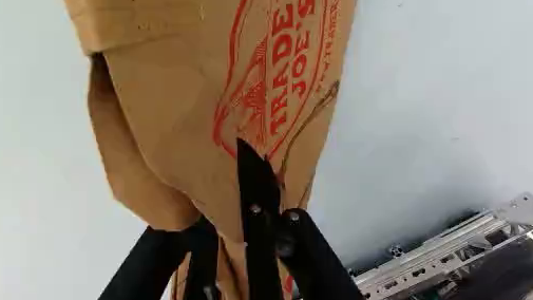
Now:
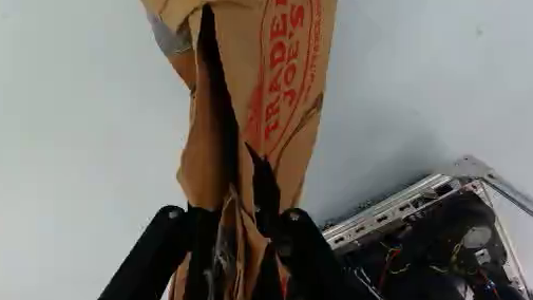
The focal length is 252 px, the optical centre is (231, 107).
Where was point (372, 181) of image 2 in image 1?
[402, 219]
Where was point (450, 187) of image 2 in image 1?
[505, 234]
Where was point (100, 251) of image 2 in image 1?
out of view
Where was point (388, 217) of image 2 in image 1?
[427, 270]
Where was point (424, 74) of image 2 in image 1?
[478, 91]
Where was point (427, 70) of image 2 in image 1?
[482, 85]
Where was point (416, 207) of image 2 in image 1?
[463, 259]
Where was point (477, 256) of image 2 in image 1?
out of view
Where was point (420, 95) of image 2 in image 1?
[470, 117]
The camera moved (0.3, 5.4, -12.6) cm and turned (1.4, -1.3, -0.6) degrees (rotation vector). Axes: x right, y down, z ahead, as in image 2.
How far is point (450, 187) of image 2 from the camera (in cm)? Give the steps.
In image 1: (505, 234)
Lens distortion: too large to triangulate
Estimated depth ~ 48.3 cm
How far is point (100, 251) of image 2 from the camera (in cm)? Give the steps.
In image 1: out of view, so can't triangulate
Estimated depth ~ 68.7 cm
